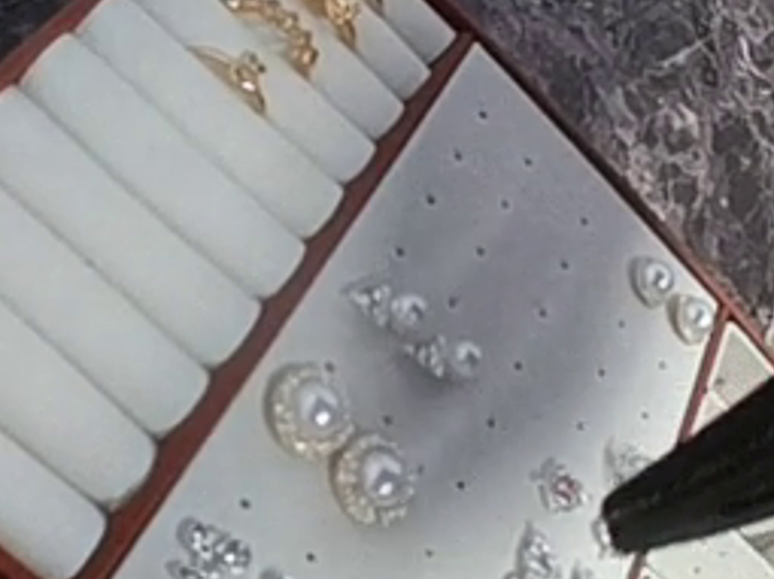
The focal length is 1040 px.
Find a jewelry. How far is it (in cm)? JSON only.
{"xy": [305, 404], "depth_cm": 16.4}
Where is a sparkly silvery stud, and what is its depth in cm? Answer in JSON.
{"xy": [371, 480], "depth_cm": 16.6}
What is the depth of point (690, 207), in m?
0.285
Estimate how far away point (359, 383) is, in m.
0.176
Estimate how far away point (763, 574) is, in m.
0.223
